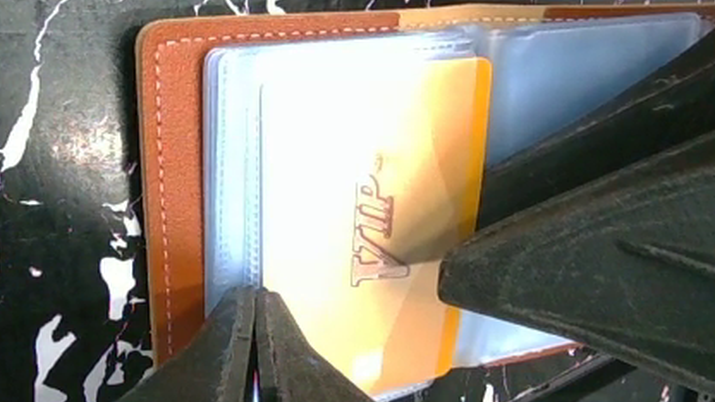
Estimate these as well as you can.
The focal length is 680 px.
Prompt: I'd like the distance from the camera to the gold card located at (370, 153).
A) 14.5cm
B) 3.8cm
C) 7.4cm
Response: A

Prompt: With respect to the gripper, is the gold card located on the left or on the right?
A) left
B) right
Response: B

